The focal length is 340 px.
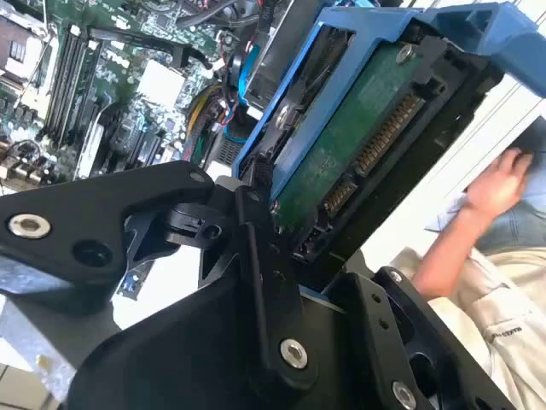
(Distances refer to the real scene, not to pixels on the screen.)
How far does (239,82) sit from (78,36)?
0.194m

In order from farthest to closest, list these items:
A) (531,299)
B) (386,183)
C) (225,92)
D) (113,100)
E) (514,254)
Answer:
(514,254)
(531,299)
(113,100)
(225,92)
(386,183)

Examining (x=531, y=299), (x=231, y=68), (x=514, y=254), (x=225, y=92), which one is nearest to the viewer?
(x=231, y=68)

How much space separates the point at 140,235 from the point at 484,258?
0.725 m

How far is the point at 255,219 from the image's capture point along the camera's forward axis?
0.337 feet

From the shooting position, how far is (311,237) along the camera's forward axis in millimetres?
112

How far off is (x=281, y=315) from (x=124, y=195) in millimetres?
47

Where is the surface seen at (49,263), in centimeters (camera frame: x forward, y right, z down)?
(5.8, -3.9, 1.0)

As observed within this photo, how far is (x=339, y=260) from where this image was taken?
0.369 feet

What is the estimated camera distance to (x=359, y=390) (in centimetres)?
7.4

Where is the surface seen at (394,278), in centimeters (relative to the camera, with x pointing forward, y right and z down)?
(11.7, 4.2, 2.6)

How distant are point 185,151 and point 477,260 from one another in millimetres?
594

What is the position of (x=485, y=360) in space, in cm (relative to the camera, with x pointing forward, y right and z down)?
(58.6, 37.5, 27.3)

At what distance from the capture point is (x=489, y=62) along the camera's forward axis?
80 millimetres

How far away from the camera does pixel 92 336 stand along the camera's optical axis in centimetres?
6.2

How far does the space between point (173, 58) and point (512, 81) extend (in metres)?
0.426

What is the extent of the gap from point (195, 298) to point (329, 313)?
0.039 metres

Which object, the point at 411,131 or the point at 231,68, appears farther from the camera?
the point at 231,68

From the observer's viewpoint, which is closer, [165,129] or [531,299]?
[165,129]

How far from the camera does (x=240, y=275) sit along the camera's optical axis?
8.4cm

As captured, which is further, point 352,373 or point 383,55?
point 383,55

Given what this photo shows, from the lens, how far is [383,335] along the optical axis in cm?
8.4

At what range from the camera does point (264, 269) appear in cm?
8.1
